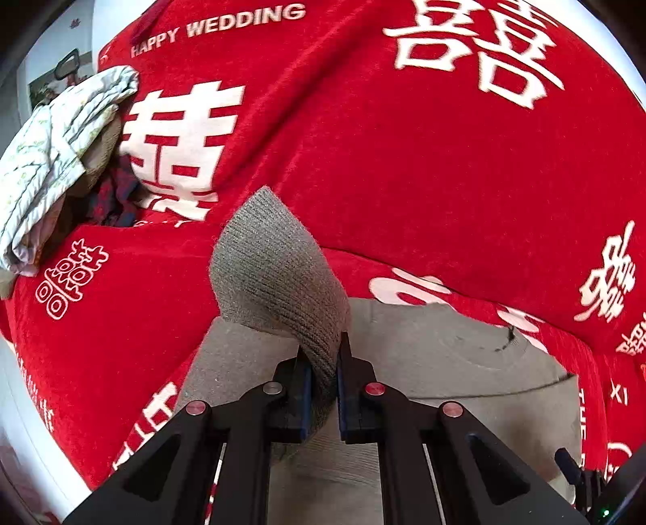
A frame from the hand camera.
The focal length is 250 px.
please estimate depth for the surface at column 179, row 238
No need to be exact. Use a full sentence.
From where the picture was taken, the surface at column 179, row 238 is about 370 mm away.
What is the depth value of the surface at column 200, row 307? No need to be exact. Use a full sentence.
The surface at column 200, row 307 sits 310 mm from the camera.
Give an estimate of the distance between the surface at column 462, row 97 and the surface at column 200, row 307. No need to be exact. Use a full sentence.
The real-world distance between the surface at column 462, row 97 and the surface at column 200, row 307 is approximately 434 mm.
